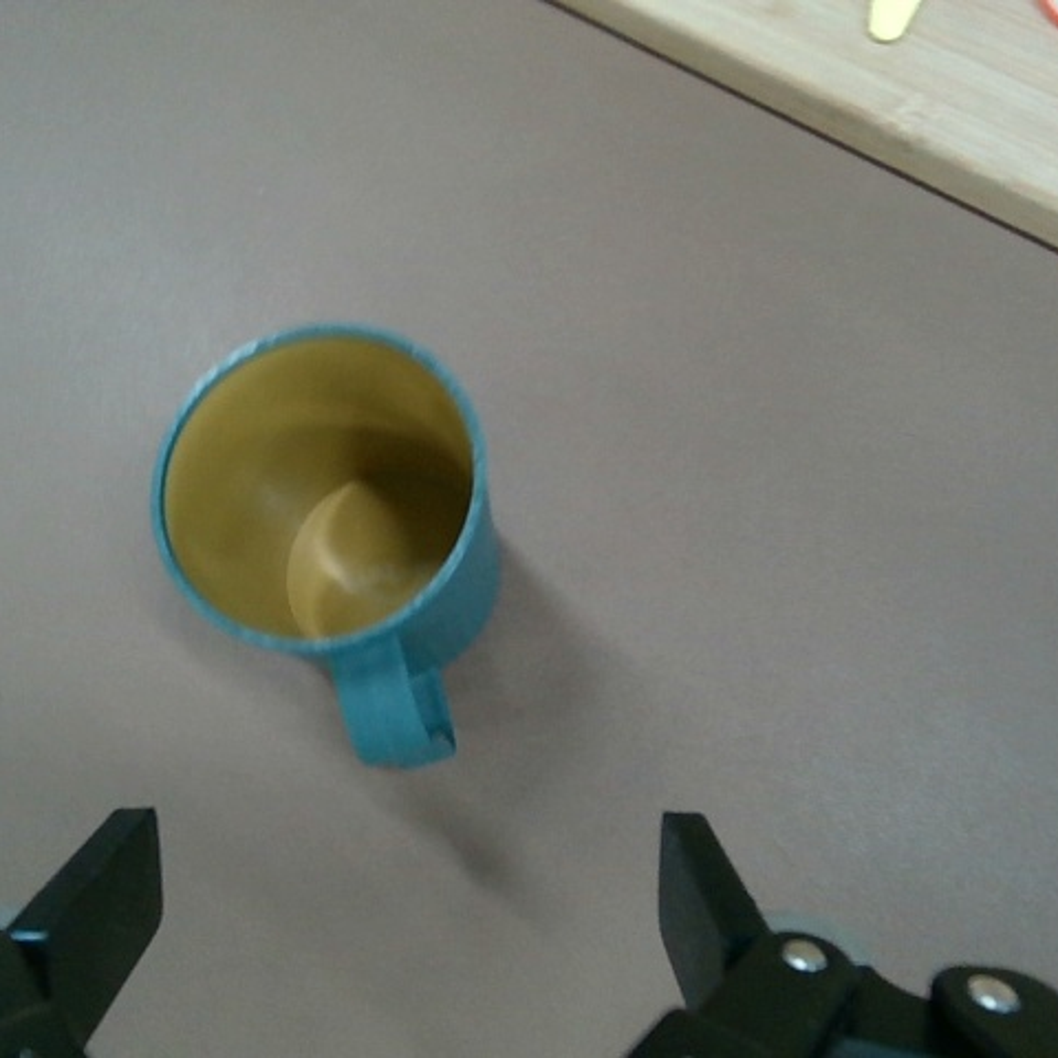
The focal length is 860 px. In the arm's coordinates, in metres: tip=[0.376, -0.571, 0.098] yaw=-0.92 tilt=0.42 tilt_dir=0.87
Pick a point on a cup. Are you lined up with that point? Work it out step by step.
Cup: at (320, 501)
Going straight down, the gripper lands at: (467, 845)
Gap right in the picture ~ -0.049 m
Gap up in the picture ~ 0.115 m
Picture right, in the arm's axes = (cos(yaw), sin(yaw)) = (cos(-0.92), sin(-0.92)) = (0.606, -0.796)
Picture up, in the arm's axes = (-sin(yaw), cos(yaw)) = (0.796, 0.606)
Move = gap right * picture right + gap up * picture up = -0.049 * (0.606, -0.796) + 0.115 * (0.796, 0.606) = (0.062, 0.109) m
Target = tip + move = (0.376, -0.571) + (0.062, 0.109) = (0.438, -0.462) m
Distance to move = sqrt(0.062**2 + 0.109**2) = 0.125 m
Lined up (within 0.02 m)? 0.125 >= 0.02, so no
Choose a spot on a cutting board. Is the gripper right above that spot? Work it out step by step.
Cutting board: at (1026, 122)
Going straight down, the gripper lands at: (467, 845)
Gap right in the picture ~ 0.207 m
Gap up in the picture ~ 0.242 m
Picture right, in the arm's axes = (cos(yaw), sin(yaw)) = (cos(-0.92), sin(-0.92)) = (0.606, -0.796)
Picture up, in the arm's axes = (-sin(yaw), cos(yaw)) = (0.796, 0.606)
Move = gap right * picture right + gap up * picture up = 0.207 * (0.606, -0.796) + 0.242 * (0.796, 0.606) = (0.318, -0.018) m
Target = tip + move = (0.376, -0.571) + (0.318, -0.018) = (0.694, -0.589) m
Distance to move = sqrt(0.318**2 + (-0.018)**2) = 0.319 m
Lined up (within 0.02 m)? 0.319 >= 0.02, so no
